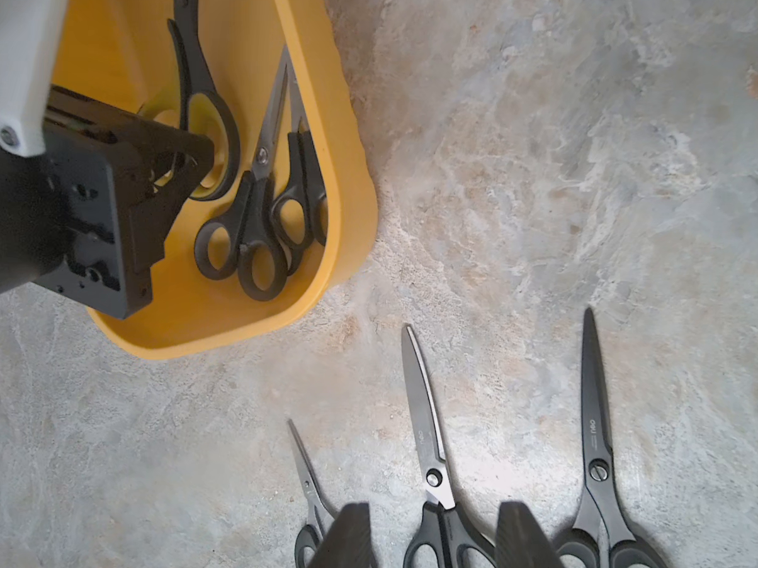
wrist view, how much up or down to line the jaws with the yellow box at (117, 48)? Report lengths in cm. up: 8.9 cm
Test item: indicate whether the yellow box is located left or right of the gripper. left
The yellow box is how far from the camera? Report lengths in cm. 26.5 cm
